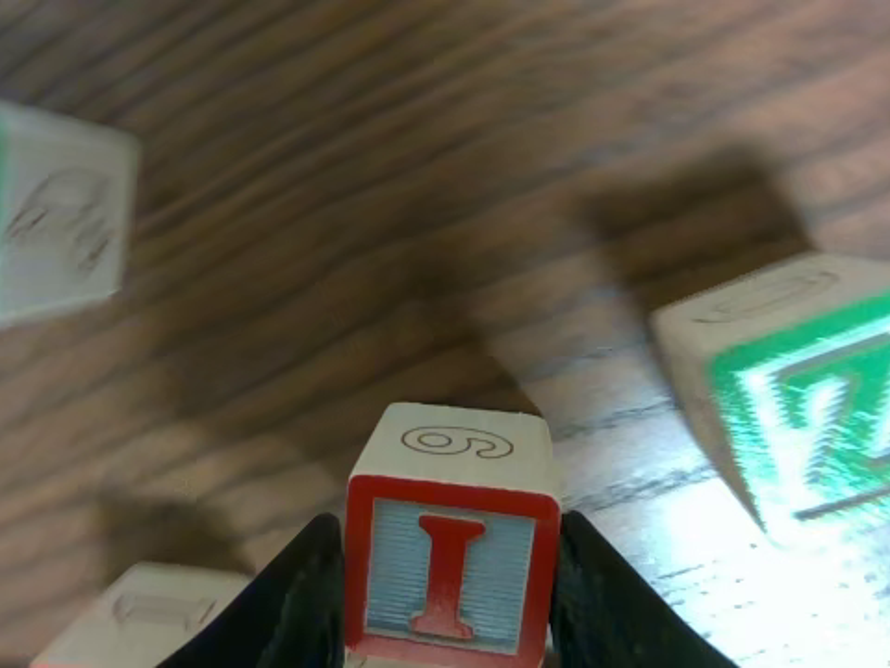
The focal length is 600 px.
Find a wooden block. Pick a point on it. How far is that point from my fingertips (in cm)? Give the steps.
Where the fingertips would meet: at (432, 548), depth ≈ 9.5 cm
Wooden block: at (818, 360), depth ≈ 7.5 cm
Forward = object depth − fingertip depth = 7.5 − 9.5 = -2.0 cm
Right of the fingertips ≈ 4.8 cm
Down from the fingertips ≈ -3.0 cm
Distance = √(forward² + right² + down²) = √((-2.0)² + 4.8² + (-3.0)²) = 6.0 cm
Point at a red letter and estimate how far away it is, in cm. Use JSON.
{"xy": [453, 531], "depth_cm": 8.4}
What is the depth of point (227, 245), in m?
0.112
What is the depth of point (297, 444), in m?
0.118
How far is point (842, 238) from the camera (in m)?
0.099
